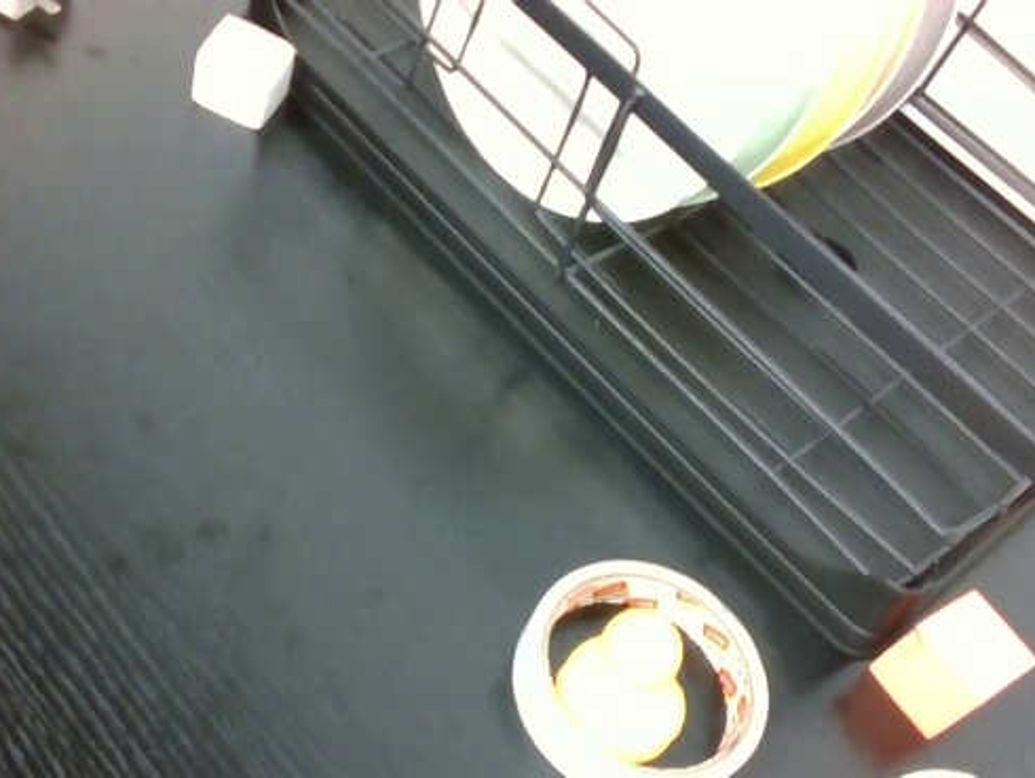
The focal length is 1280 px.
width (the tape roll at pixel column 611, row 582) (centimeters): 9.0
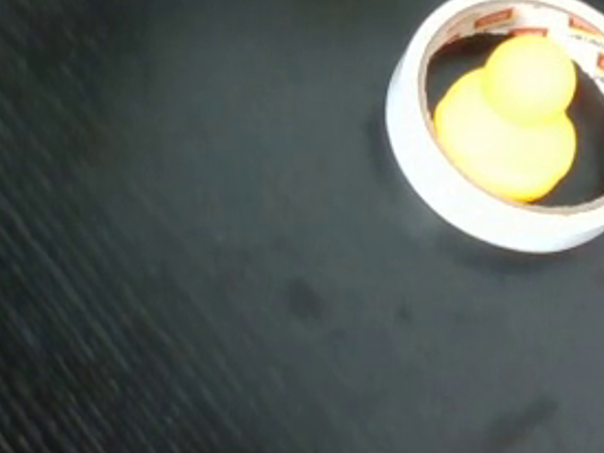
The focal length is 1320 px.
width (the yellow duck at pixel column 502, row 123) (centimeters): 4.8
